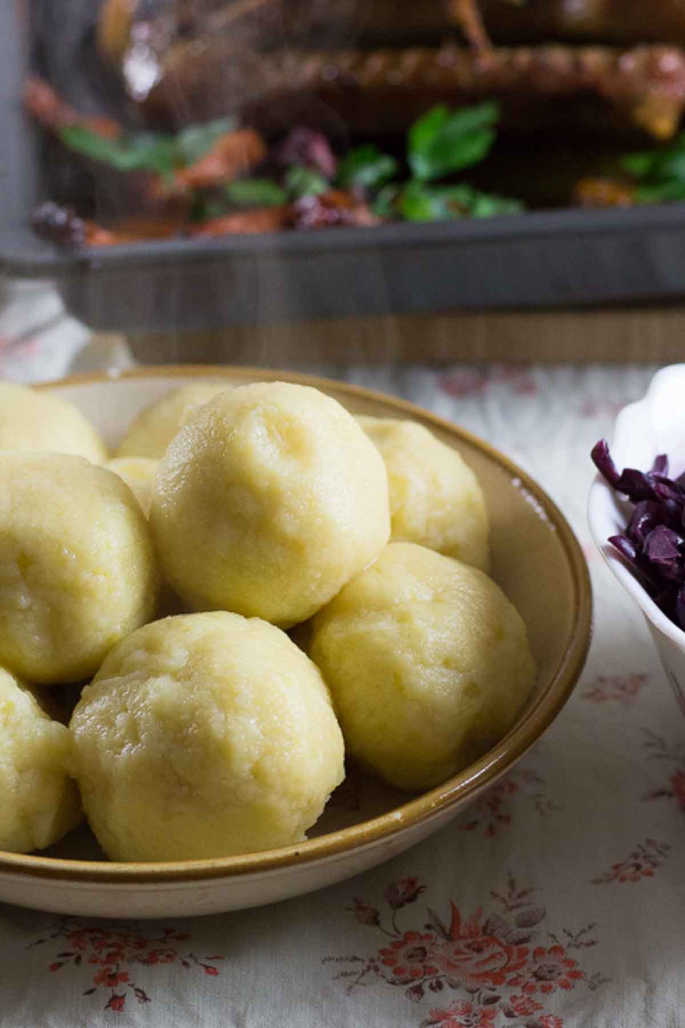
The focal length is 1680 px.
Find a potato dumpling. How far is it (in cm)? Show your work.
Position in the image: (205, 740)
Edge pixels: (78, 779), (329, 703)
Span in pixels = √((329 - 78)² + (779 - 703)²) = 262 px
Real span ≈ 6.5 cm
Distance from the camera = focal length · real span / span in pixels = 1680 · 6.5 / 262 = 41.7 cm
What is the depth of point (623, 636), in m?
0.549
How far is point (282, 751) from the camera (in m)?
0.414
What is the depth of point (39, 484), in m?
0.447
